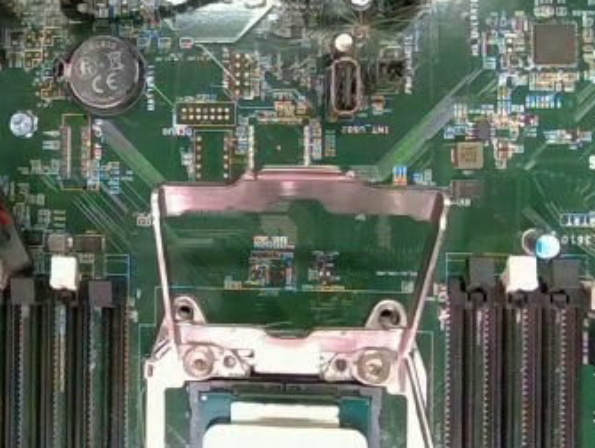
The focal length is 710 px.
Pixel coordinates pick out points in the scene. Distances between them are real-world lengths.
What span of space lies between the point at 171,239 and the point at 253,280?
0.025m

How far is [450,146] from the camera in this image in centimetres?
19.8

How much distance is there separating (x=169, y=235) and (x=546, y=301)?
99mm

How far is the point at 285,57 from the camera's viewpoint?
195 millimetres

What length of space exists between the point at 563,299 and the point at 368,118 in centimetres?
6.7

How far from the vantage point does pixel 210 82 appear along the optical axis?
0.194 meters

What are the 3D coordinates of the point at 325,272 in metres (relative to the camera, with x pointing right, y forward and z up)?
(0.007, 0.197, -0.013)

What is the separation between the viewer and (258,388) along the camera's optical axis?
0.192 metres

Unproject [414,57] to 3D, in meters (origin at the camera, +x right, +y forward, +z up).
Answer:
(0.032, 0.197, 0.046)

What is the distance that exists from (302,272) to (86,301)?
0.195ft

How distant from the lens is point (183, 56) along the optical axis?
0.193m

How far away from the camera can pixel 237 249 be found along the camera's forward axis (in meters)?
0.196

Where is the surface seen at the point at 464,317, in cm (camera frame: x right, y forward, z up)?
(4.3, 19.7, -2.4)

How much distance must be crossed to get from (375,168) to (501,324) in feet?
0.171

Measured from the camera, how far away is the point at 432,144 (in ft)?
0.649

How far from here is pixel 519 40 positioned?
19.8cm

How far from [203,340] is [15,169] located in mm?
72

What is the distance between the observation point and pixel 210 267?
0.196 meters
